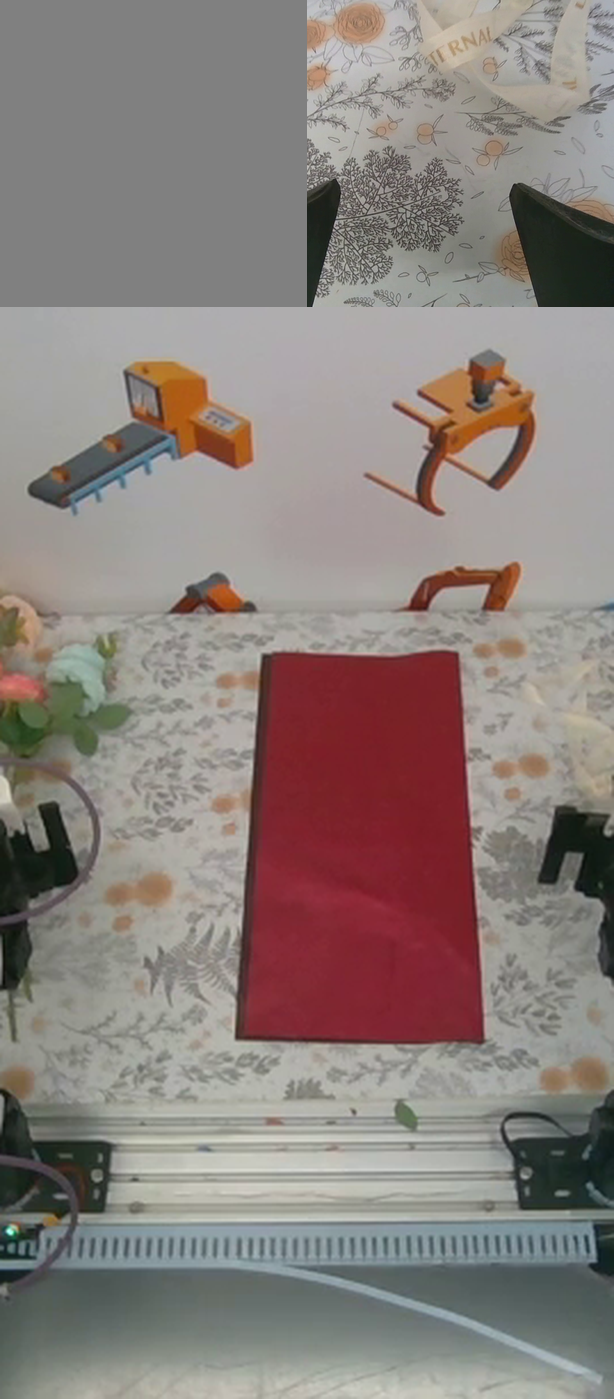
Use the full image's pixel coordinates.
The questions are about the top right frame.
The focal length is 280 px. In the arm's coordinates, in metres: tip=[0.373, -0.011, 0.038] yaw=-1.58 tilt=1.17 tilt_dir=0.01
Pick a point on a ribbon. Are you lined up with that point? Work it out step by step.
Ribbon: pixel (480, 36)
Going straight down, the gripper lands at: (427, 196)
Error right in the image ≈ 0.036 m
Error up in the image ≈ 0.097 m
Image right, in the arm's axes = (cos(yaw), sin(yaw)) = (cos(-1.58), sin(-1.58)) = (-0.009, -1.000)
Image up, in the arm's axes = (-sin(yaw), cos(yaw)) = (1.000, -0.009)
Move = error right · image right + error up · image up = 0.036 · (-0.009, -1.000) + 0.097 · (1.000, -0.009) = (0.097, -0.037) m
New position = tip + move = (0.373, -0.011) + (0.097, -0.037) = (0.470, -0.048) m
Length of the move = √(0.097² + (-0.037)²) = 0.104 m
Lined up (within 0.02 m)? 0.104 ≥ 0.02, so no
